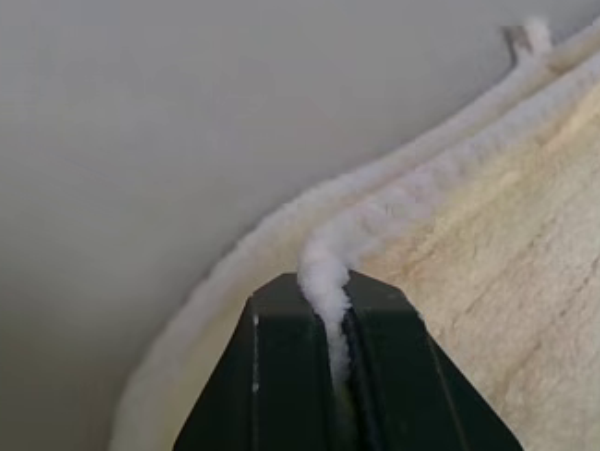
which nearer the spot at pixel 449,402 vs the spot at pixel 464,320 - the spot at pixel 449,402
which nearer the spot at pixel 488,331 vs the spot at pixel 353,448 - the spot at pixel 353,448
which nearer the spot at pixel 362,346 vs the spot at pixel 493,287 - the spot at pixel 362,346
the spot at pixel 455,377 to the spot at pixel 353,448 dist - 12 mm
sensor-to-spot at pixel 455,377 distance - 72 mm
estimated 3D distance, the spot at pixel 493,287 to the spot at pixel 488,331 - 9 mm
